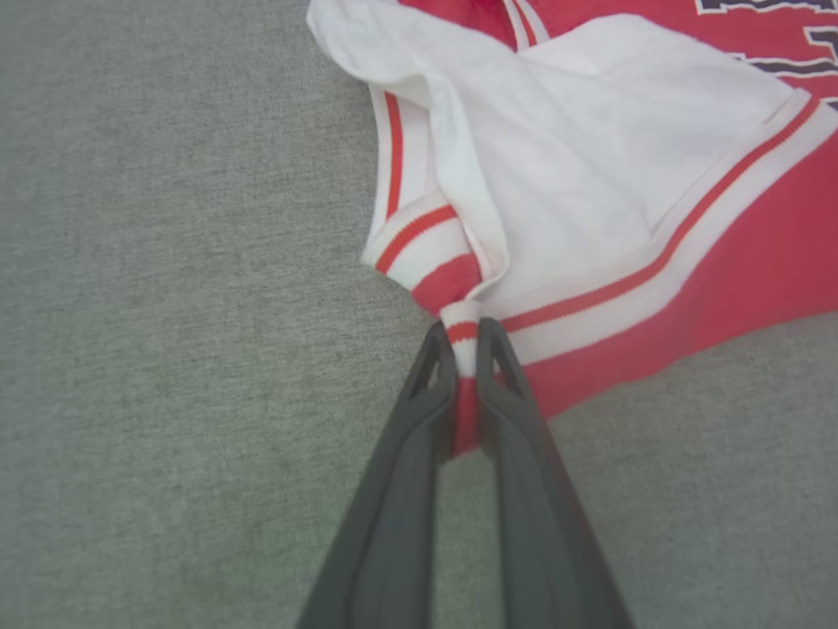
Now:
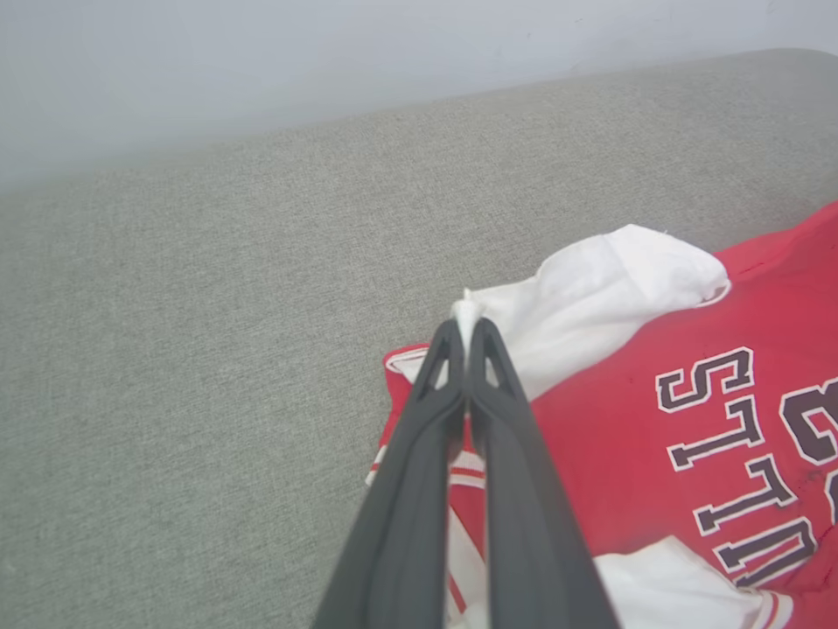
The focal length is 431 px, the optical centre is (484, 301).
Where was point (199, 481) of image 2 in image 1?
[161, 93]
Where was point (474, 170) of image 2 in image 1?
out of view
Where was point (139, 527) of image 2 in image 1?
[83, 132]
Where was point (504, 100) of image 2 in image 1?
out of view
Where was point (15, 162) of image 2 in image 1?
out of view
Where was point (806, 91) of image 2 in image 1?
out of view
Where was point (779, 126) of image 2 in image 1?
out of view
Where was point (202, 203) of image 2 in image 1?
out of view
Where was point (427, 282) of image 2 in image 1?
out of view
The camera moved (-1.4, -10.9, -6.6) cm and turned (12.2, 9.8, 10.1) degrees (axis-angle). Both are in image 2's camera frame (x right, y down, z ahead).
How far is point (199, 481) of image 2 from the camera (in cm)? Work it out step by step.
In image 1: (161, 93)
Lens distortion: too large to triangulate
Depth by eye ≈ 20.5 cm
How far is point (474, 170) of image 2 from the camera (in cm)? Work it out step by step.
In image 1: out of view, so can't triangulate
Depth by eye ≈ 33.6 cm
